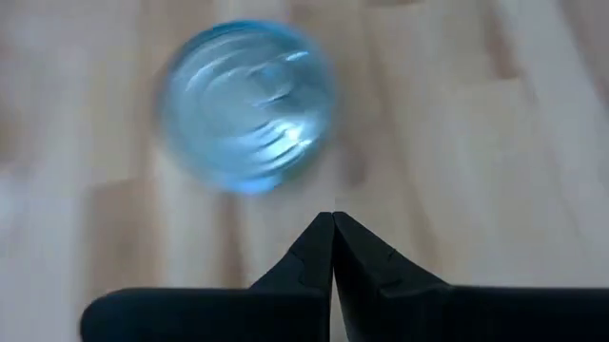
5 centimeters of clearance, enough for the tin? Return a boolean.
false
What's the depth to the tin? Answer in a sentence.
The depth at the tin is 16.9 centimeters.
